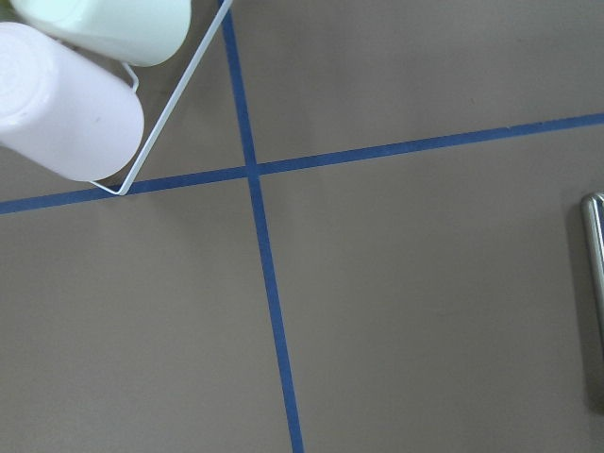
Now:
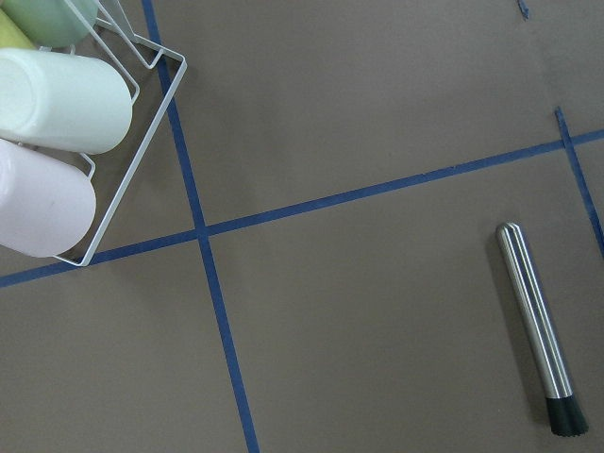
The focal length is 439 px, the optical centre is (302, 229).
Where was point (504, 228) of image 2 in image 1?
[592, 200]
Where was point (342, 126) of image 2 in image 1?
[421, 62]
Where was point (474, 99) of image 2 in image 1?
[577, 45]
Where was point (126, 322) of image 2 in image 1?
[164, 260]
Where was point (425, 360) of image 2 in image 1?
[482, 334]
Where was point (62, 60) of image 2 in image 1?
out of view
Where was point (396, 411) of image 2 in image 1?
[445, 383]
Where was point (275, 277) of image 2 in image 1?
[328, 228]
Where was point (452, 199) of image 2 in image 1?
[536, 160]
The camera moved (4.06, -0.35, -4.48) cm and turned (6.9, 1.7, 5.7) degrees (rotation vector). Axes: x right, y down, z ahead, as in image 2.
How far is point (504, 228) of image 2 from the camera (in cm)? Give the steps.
In image 1: (592, 200)
Lens distortion: small
Without the rotation = (592, 200) rotated by (-6.9, -1.7, -5.7) degrees = (571, 226)
Parallax in x = 571 - 504 = 67 px
Pixels from centre = 571 - 302 = 269 px
Depth = (focal length · move right - pixels from centre · move ahead) / parallax = (439 · 4.06 - 269 · (-4.48)) / 67 = (1782.34 - (-1205.12)) / 67 = 2987.46 / 67 = 44.6 cm
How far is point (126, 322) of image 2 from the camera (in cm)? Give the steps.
In image 1: (164, 260)
Lens distortion: small
Without the rotation = (164, 260) rotated by (-6.9, -1.7, -5.7) degrees = (153, 329)
Parallax in x = 153 - 126 = 27 px
Pixels from centre = 153 - 302 = -149 px
Depth = (focal length · move right - pixels from centre · move ahead) / parallax = (439 · 4.06 - (-149) · (-4.48)) / 27 = (1782.34 - 667.52) / 27 = 1114.82 / 27 = 41.3 cm
